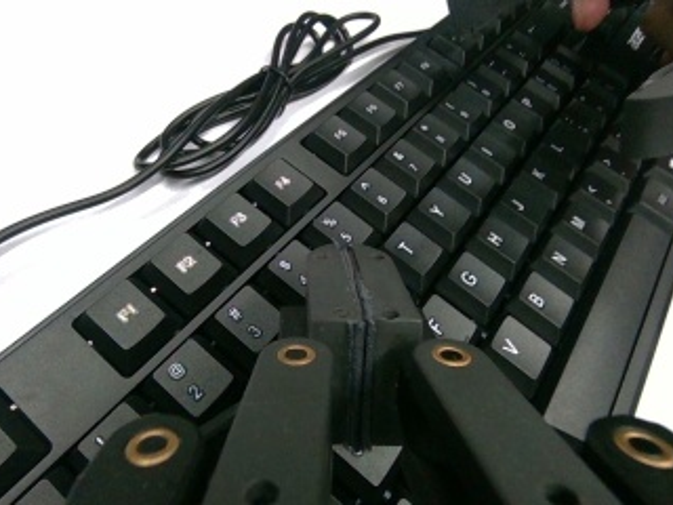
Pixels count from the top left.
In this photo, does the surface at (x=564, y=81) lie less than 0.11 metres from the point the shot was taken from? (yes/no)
No
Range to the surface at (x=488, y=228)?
14.4 centimetres.
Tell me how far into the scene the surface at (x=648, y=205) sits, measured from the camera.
About 16.9 centimetres.
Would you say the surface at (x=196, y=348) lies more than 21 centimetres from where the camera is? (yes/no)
No
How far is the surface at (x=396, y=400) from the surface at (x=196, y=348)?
Estimated: 4.9 centimetres.
